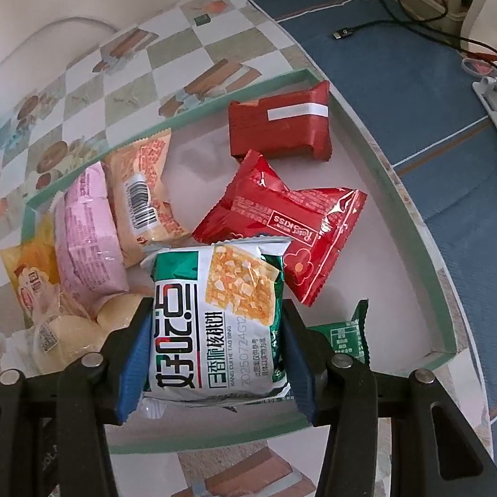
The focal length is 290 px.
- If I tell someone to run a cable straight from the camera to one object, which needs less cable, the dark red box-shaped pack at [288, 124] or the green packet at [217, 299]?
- the green packet
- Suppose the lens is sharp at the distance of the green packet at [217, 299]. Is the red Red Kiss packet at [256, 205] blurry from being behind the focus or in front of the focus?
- behind the focus
